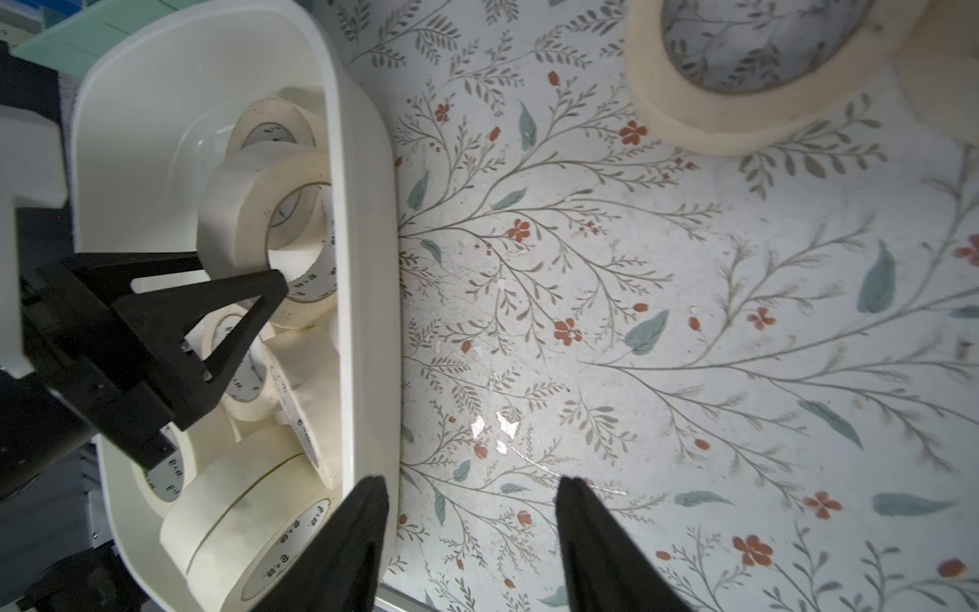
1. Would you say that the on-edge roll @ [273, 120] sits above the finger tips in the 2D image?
yes
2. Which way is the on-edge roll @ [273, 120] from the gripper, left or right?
left
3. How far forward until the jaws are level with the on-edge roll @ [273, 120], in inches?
10.2 in
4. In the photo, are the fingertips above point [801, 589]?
yes
